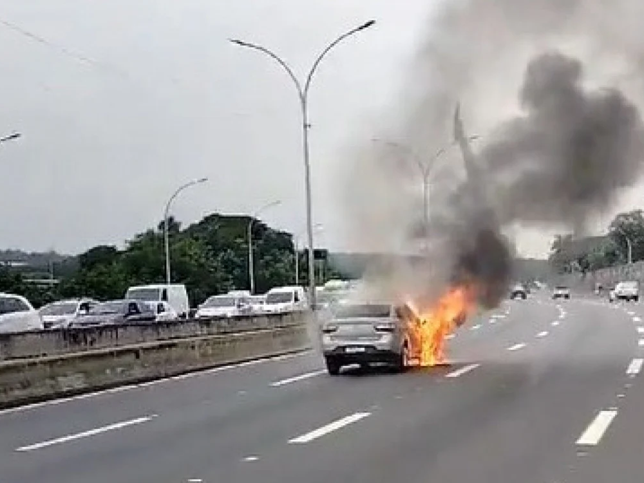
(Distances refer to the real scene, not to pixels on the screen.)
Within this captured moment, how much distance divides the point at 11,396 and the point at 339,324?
7537 mm

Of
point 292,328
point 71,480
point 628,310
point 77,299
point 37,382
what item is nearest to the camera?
point 71,480

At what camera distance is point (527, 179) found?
1170 inches

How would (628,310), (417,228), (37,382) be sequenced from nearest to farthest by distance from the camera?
(37,382) < (417,228) < (628,310)

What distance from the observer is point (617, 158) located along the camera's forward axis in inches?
1113

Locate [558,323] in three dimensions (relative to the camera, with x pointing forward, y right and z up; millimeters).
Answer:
(48990, 9530, -3307)

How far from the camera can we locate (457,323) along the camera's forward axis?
1211 inches

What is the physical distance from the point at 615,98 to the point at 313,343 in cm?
1418

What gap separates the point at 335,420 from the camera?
1628 centimetres

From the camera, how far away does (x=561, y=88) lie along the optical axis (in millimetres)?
28019

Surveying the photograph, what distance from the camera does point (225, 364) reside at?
100 ft

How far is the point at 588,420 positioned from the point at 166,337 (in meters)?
18.1

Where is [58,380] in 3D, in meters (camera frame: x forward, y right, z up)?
(22.12, -4.82, -2.55)

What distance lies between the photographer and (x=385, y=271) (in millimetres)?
30974

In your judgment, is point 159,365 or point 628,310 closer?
point 159,365

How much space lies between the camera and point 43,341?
2671 cm

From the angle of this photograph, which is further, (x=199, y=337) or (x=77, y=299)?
(x=77, y=299)

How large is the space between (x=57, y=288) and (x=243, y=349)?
38150mm

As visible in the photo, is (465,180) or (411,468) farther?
(465,180)

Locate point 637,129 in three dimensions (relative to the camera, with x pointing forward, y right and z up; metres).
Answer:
(27.96, 7.24, 2.58)

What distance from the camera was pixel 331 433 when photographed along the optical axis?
1475cm

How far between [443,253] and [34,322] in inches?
414

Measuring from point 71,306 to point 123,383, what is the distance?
20073 millimetres
